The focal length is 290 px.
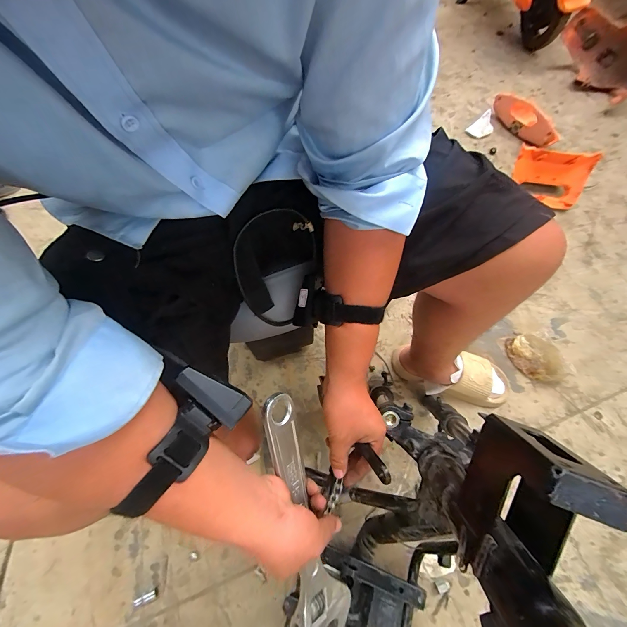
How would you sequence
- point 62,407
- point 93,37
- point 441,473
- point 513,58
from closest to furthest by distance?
1. point 93,37
2. point 62,407
3. point 441,473
4. point 513,58

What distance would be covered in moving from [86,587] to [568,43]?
2.43 meters

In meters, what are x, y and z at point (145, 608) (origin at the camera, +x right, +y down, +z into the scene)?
(-0.326, 0.572, 0.570)

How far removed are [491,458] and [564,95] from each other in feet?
5.71

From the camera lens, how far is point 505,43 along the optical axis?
4.657 ft

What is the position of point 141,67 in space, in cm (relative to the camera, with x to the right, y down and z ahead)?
(-9.4, -13.5, 16.1)

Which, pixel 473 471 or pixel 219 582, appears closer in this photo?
pixel 473 471

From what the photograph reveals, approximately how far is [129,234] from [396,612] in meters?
0.74

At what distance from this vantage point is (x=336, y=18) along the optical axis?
7.09 inches

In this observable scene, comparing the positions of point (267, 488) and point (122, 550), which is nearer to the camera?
point (267, 488)

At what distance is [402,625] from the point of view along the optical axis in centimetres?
52.1

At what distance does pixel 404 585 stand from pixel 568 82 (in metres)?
1.96

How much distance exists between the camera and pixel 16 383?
0.576 ft

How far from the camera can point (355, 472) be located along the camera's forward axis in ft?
1.24

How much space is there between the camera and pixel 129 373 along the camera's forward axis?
214 millimetres

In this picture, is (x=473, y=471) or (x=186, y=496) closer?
(x=186, y=496)

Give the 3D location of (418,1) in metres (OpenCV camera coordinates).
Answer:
(0.066, -0.197, 0.185)

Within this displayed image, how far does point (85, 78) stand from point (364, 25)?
6.35 inches

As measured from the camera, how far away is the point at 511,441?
23.6 cm

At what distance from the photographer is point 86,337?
210 mm

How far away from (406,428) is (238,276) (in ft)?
1.01

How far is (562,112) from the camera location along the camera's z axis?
4.119ft

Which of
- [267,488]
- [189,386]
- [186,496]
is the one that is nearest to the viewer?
[186,496]
